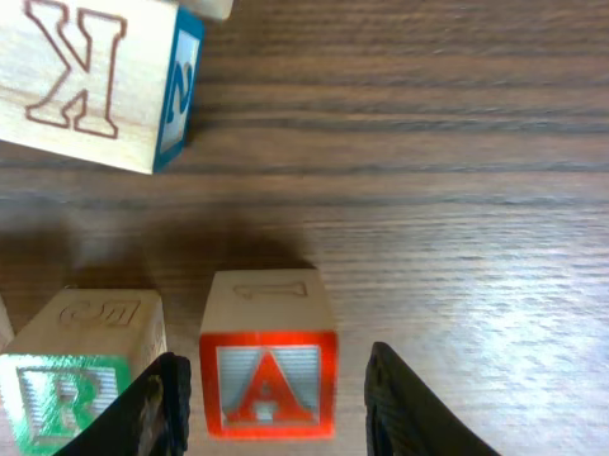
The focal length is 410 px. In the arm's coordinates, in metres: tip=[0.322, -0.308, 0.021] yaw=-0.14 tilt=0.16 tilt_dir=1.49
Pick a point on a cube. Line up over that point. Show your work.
Cube: at (83, 348)
Going straight down, the gripper lands at: (258, 374)
Offset right in the image ≈ -0.040 m
Offset up in the image ≈ 0.007 m
Image right, in the arm's axes = (cos(yaw), sin(yaw)) = (cos(-0.14), sin(-0.14)) = (0.990, -0.140)
Image up, in the arm's axes = (-sin(yaw), cos(yaw)) = (0.140, 0.990)
Move = offset right · image right + offset up · image up = -0.040 · (0.990, -0.140) + 0.007 · (0.140, 0.990) = (-0.039, 0.013) m
Target = tip + move = (0.322, -0.308) + (-0.039, 0.013) = (0.283, -0.295) m
Length of the move = √((-0.039)² + 0.013²) = 0.041 m
Lined up already (within 0.02 m)? 0.041 ≥ 0.02, so no
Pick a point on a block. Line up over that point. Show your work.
Block: at (269, 352)
Going straight down, the gripper lands at: (258, 374)
Offset right in the image ≈ 0.002 m
Offset up in the image ≈ 0.008 m
Image right, in the arm's axes = (cos(yaw), sin(yaw)) = (cos(-0.14), sin(-0.14)) = (0.990, -0.140)
Image up, in the arm's axes = (-sin(yaw), cos(yaw)) = (0.140, 0.990)
Move = offset right · image right + offset up · image up = 0.002 · (0.990, -0.140) + 0.008 · (0.140, 0.990) = (0.003, 0.008) m
Target = tip + move = (0.322, -0.308) + (0.003, 0.008) = (0.325, -0.300) m
Length of the move = √(0.003² + 0.008²) = 0.009 m
Lined up already (within 0.02 m)? 0.009 < 0.02, so yes
